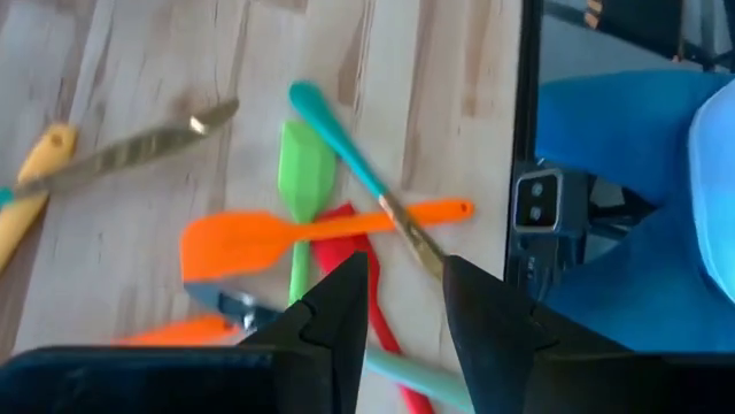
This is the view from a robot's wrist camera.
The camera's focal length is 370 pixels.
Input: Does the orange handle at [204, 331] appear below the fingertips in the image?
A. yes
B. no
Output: A
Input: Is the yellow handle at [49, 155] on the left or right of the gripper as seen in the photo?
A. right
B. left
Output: B
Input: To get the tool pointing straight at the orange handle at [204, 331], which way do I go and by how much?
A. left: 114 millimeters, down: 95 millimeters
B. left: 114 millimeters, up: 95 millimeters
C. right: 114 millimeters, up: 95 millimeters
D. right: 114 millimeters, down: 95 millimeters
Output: A
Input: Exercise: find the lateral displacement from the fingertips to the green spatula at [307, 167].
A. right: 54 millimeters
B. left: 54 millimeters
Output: B
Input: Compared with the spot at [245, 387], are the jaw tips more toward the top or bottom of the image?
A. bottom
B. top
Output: B
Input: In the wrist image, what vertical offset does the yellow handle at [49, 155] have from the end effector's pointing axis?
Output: Up: 11 millimeters
